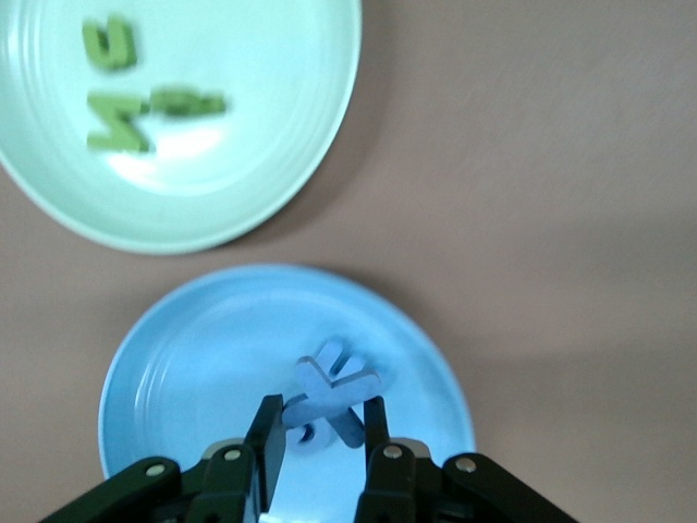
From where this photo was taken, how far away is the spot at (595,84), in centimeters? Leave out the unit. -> 20.3
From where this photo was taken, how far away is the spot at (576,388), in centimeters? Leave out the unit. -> 22.1
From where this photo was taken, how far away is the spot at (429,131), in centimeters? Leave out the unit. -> 21.5
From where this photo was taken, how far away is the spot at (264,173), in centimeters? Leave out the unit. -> 21.3
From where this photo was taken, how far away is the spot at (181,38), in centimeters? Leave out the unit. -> 21.7
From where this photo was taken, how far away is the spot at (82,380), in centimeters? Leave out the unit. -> 25.5
